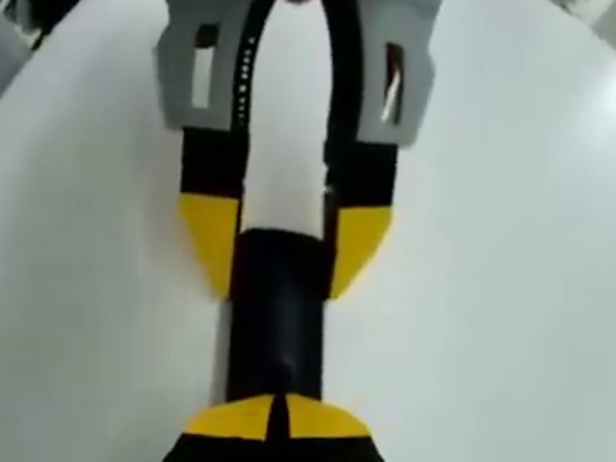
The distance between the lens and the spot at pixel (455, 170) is 21.6 centimeters.
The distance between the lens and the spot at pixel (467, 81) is 26.2 centimeters.
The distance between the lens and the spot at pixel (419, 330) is 16.8 centimeters.
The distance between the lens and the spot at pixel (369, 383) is 15.3 centimeters.
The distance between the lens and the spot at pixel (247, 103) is 11.7 centimeters.
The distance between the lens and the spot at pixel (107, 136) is 17.3 centimeters.
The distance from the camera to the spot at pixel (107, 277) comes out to 14.6 centimeters.
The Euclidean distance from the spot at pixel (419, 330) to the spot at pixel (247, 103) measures 13.0 centimeters.
